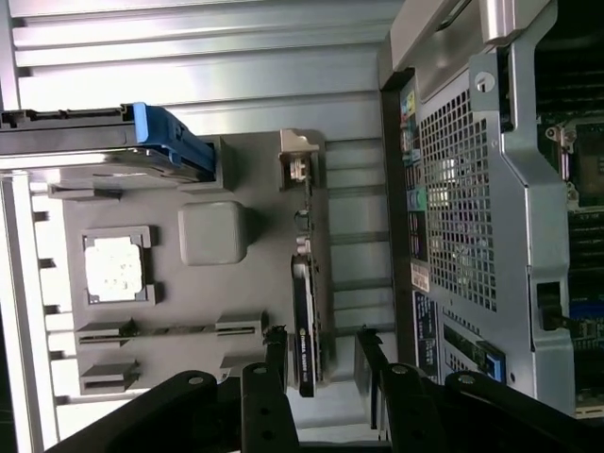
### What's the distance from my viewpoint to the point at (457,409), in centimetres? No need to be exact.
9 centimetres

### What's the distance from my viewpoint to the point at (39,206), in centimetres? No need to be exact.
31 centimetres

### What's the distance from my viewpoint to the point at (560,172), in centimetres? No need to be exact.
29 centimetres

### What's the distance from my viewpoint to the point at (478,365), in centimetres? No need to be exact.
20 centimetres

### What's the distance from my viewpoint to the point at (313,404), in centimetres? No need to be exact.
32 centimetres

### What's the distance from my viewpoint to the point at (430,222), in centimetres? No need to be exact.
25 centimetres

